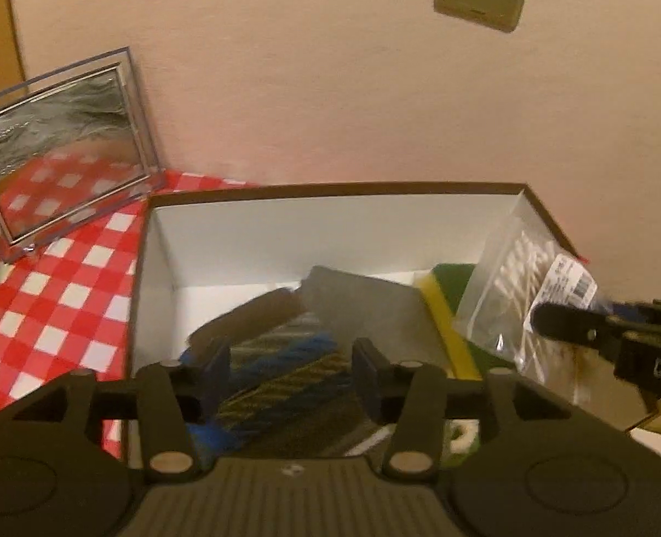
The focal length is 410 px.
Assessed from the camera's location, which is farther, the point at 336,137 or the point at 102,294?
the point at 336,137

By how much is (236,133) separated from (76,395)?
422 mm

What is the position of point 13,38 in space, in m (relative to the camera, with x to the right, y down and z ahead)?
(-0.413, -0.304, 0.352)

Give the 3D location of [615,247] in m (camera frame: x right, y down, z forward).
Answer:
(0.405, -0.024, 0.474)

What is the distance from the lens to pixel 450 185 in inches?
13.40

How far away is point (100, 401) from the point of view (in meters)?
0.081

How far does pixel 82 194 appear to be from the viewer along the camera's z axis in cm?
38.6

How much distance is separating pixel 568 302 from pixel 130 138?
437 mm

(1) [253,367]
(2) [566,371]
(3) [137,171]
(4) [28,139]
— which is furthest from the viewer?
(3) [137,171]

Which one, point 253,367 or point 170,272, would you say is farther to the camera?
point 170,272

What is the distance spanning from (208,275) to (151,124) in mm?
232

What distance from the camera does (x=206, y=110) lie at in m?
0.431

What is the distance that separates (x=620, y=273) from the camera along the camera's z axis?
50.7 cm

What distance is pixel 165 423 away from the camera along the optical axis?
0.235ft

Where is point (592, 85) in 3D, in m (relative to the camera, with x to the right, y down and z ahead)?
(0.282, -0.185, 0.333)

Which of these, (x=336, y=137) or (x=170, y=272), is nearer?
(x=170, y=272)

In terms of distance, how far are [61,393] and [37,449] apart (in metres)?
0.027

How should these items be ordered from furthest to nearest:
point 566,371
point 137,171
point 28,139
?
1. point 137,171
2. point 28,139
3. point 566,371

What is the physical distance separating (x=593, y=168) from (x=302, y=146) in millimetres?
351

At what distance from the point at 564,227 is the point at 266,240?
1.256 ft

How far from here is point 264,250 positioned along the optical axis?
13.79 inches

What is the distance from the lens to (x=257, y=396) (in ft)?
0.811

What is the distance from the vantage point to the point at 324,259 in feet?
1.227
